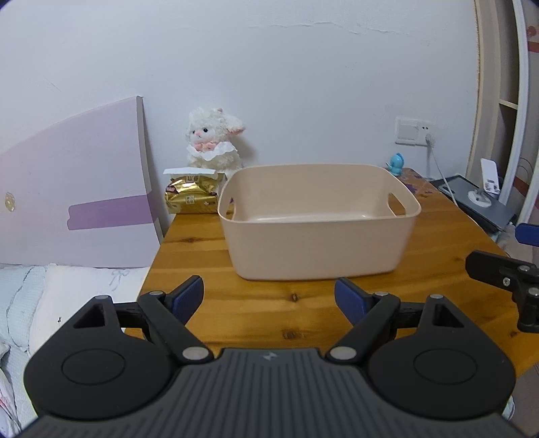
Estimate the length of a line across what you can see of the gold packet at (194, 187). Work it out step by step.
Real size ≈ 9.2 cm
Edge pixels: (194, 174), (194, 213)
Size in the image = 213 - 174 = 39 px
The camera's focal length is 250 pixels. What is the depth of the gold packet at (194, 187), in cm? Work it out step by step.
Distance from the camera = focal length · real size / size in the image = 250 · 9.2 / 39 = 59.0 cm
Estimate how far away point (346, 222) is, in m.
0.300
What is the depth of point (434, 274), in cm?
36.1
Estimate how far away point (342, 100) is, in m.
0.666
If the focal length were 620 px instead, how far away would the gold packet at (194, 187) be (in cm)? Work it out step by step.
Distance from the camera = focal length · real size / size in the image = 620 · 9.2 / 39 = 146.3 cm
